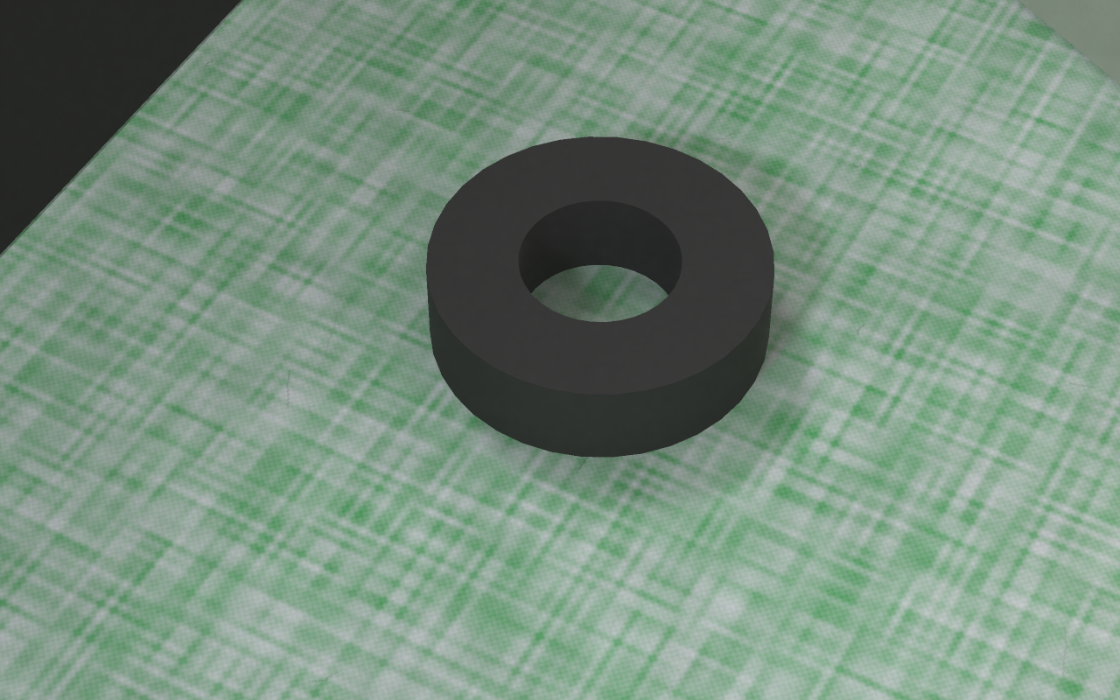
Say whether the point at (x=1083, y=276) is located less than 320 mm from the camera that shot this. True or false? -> False.
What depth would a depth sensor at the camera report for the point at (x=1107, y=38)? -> Roughly 570 mm.
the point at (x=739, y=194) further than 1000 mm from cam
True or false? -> False.
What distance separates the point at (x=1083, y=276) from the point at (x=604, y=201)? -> Roughly 99 mm.
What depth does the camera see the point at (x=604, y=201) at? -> Roughly 527 mm.
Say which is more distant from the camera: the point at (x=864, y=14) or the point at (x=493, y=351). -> The point at (x=864, y=14).
